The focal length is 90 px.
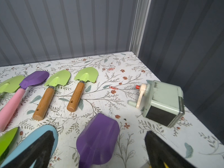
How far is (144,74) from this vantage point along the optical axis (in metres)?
0.349

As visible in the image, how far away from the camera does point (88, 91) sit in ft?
0.896

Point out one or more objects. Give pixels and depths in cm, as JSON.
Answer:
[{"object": "purple shovel", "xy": [97, 135], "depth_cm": 17.1}]

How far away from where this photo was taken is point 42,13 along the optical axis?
12.01 inches

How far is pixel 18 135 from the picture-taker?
17.4 centimetres

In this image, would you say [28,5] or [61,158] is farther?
[28,5]

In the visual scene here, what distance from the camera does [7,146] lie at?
0.146 metres

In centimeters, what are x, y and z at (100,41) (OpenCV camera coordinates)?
(-5.6, -18.3, 42.9)

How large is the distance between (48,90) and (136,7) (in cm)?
43.2

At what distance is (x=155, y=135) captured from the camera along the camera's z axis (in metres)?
0.089

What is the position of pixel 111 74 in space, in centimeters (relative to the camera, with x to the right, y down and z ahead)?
(-0.5, -3.1, 33.9)

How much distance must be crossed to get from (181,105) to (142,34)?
0.352 m

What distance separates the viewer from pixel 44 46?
0.370 meters

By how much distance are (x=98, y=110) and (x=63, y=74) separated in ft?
0.584

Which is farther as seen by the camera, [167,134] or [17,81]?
[17,81]

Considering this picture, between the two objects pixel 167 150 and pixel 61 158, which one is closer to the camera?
pixel 167 150

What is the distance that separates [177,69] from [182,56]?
3.6 centimetres

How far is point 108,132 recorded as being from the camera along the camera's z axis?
0.597ft
